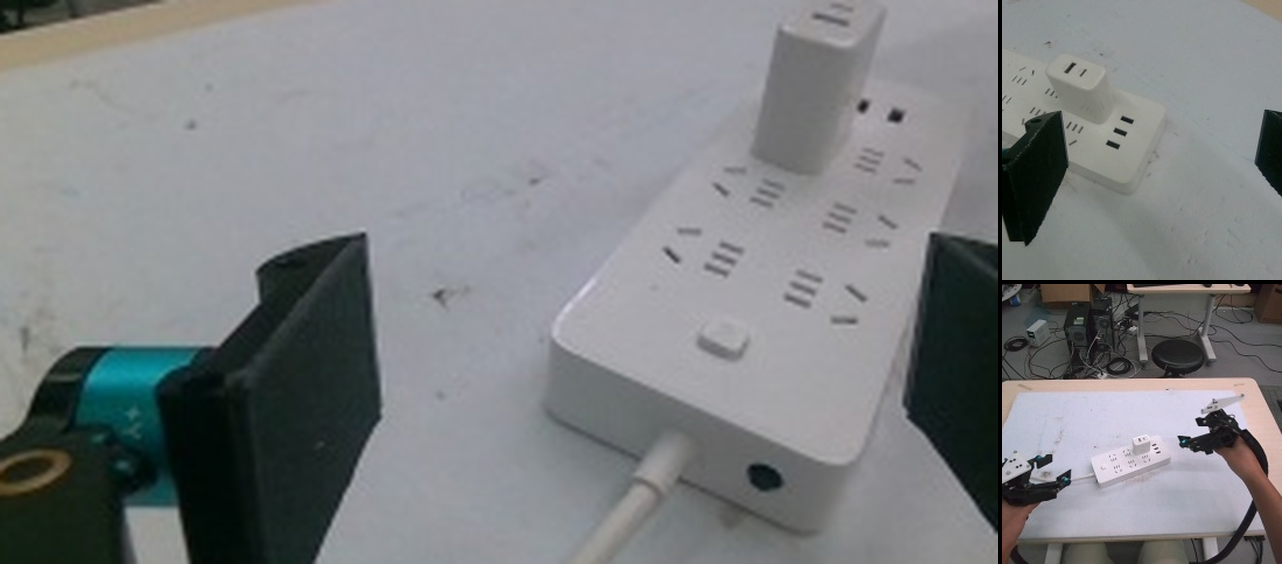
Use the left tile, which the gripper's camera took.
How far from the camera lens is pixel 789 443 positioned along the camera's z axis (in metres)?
0.196

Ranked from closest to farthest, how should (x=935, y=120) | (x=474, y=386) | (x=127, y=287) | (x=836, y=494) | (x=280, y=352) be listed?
(x=280, y=352), (x=836, y=494), (x=474, y=386), (x=127, y=287), (x=935, y=120)

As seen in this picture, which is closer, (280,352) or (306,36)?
(280,352)

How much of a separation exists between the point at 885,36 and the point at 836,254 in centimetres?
25.8

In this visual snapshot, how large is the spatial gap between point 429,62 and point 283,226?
13.9 centimetres

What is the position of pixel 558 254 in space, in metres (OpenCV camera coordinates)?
(0.022, -0.010, 0.298)

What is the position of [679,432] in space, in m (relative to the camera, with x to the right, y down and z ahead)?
(0.047, 0.039, 0.212)

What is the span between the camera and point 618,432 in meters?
0.225

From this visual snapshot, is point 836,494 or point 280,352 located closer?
point 280,352

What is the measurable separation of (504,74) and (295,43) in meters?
0.109

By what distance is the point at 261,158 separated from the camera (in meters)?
0.344

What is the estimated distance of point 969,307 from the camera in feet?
0.305

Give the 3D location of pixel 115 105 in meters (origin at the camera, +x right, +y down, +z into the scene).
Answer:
(-0.166, -0.078, 0.377)

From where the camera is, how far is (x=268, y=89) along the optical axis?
38.8 cm

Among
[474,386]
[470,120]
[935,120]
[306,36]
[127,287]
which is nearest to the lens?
[474,386]

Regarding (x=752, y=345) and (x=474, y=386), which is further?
(x=474, y=386)

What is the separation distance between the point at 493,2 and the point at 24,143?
9.58 inches

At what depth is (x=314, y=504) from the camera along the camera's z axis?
8.8cm

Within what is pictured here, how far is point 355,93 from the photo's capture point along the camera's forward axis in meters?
0.387

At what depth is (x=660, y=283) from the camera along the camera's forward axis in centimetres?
24.1

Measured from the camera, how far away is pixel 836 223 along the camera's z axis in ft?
0.867

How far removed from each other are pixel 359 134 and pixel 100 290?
4.83 inches

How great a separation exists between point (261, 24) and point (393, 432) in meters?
0.286
